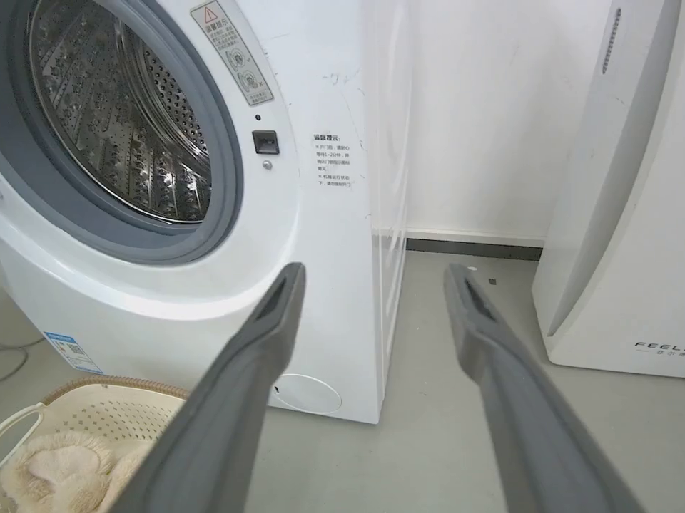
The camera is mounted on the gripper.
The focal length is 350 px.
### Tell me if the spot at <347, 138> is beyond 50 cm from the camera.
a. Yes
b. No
b. No

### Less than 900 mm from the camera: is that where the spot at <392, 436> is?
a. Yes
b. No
a. Yes

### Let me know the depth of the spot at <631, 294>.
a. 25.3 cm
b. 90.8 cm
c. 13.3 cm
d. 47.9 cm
d. 47.9 cm

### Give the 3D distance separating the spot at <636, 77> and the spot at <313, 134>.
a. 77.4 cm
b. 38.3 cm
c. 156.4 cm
b. 38.3 cm

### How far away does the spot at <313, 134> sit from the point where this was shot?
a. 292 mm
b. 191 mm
a. 292 mm

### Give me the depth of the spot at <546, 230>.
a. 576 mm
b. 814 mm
b. 814 mm

